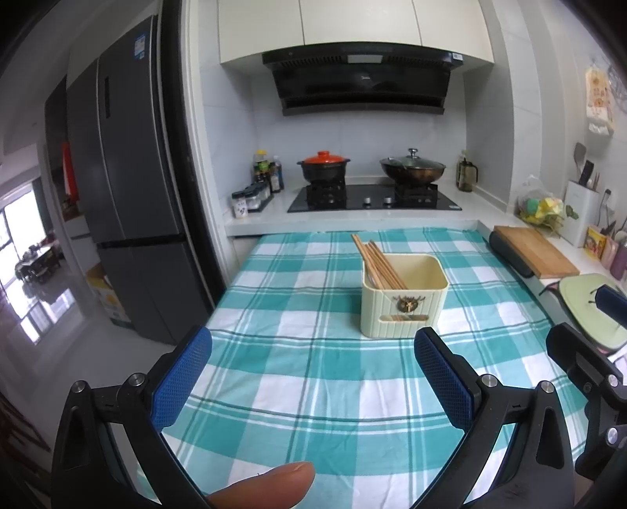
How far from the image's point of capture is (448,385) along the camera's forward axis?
0.07 metres

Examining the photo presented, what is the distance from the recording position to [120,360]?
1.25 m

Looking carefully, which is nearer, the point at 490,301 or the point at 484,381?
the point at 484,381

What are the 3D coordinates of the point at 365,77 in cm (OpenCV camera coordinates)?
(26.2, -87.9, 90.4)

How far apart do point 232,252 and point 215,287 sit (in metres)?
0.19

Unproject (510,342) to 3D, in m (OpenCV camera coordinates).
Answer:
(0.429, 0.179, 0.367)

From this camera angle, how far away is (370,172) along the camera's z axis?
1320 mm

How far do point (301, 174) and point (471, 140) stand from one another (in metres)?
1.05

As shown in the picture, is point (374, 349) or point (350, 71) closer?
point (374, 349)

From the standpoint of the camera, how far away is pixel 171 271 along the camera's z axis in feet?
3.37

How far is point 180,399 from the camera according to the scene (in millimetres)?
75

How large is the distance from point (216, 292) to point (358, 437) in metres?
0.92

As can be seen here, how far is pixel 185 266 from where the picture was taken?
0.99 metres

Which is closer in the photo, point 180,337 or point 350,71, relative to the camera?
point 350,71

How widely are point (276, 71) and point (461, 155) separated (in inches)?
44.76

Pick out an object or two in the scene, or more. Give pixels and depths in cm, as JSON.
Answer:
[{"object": "teal checked tablecloth", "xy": [297, 376], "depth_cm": 39.9}, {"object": "dark fridge", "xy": [125, 195], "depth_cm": 86.6}, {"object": "cream square utensil holder", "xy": [403, 301], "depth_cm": 39.7}]

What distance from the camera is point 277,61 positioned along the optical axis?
764mm

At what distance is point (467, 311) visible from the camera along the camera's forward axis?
475 mm
